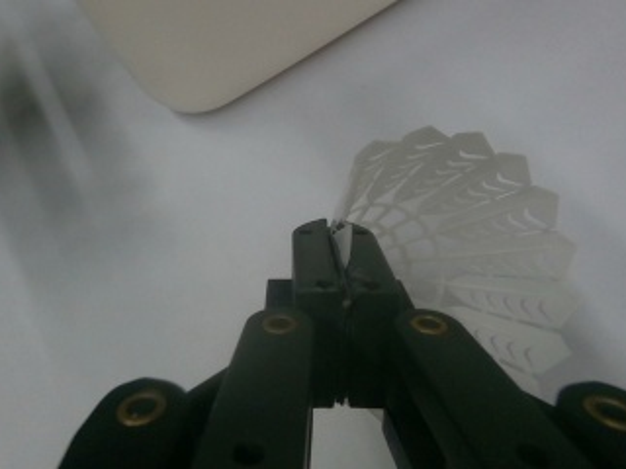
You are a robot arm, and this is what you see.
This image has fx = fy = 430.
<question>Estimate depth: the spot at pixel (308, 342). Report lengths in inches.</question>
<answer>The spot at pixel (308, 342) sits about 2.7 inches away.</answer>
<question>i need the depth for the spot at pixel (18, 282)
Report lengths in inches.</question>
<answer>Its depth is about 7.6 inches.</answer>
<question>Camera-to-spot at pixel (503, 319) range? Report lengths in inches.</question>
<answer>The camera is 5.9 inches from the spot at pixel (503, 319).</answer>
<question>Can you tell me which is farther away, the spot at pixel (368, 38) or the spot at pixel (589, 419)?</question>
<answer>I'd go with the spot at pixel (368, 38).</answer>
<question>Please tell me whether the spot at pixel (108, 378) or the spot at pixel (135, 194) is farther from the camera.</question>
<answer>The farther one is the spot at pixel (135, 194).</answer>
